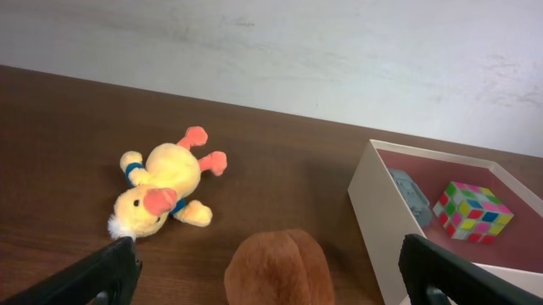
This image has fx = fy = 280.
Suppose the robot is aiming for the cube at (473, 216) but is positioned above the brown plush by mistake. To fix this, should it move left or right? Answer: Right
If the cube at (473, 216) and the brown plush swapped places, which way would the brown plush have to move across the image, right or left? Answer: Right
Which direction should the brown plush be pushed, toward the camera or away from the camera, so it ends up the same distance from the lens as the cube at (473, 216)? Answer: Away from the camera
